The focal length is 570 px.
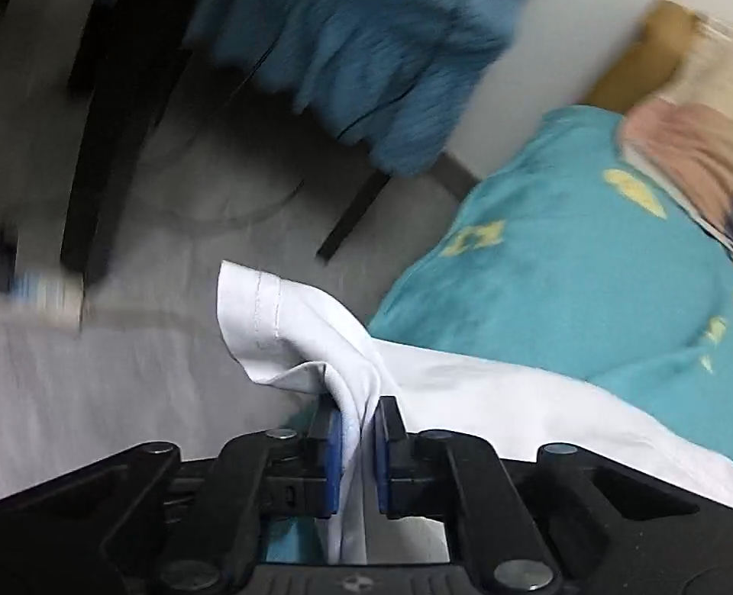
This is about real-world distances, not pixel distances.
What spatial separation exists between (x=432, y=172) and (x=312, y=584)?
3.569 ft

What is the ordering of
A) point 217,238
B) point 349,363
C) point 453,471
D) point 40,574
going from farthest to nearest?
point 217,238
point 349,363
point 453,471
point 40,574

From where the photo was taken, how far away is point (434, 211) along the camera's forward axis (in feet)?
3.472

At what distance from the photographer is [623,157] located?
20.90 inches

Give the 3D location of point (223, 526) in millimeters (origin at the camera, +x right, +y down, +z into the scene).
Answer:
(-19, 32, 72)

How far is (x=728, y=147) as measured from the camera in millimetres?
576

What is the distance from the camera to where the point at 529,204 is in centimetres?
39.0

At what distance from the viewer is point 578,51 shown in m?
0.866

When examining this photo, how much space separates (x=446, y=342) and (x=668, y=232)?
31.2 cm

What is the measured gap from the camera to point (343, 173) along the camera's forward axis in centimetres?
98.1

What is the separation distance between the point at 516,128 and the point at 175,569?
3.365 ft

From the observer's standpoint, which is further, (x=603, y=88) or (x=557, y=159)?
(x=603, y=88)

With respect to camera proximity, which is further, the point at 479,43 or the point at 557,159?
the point at 479,43

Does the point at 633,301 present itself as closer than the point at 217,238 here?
Yes

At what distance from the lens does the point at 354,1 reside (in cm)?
56.1

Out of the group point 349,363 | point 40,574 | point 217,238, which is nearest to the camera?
point 40,574

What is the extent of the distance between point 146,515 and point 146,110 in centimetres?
45.8

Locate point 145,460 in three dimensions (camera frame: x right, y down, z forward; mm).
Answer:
(-37, 28, 89)

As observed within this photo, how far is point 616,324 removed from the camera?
30.2cm

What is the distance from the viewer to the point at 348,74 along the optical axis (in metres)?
0.624

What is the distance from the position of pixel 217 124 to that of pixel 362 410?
85.1 centimetres

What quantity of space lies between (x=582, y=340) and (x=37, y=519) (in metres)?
0.263

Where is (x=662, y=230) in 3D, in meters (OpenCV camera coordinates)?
(0.256, -0.056, 0.444)
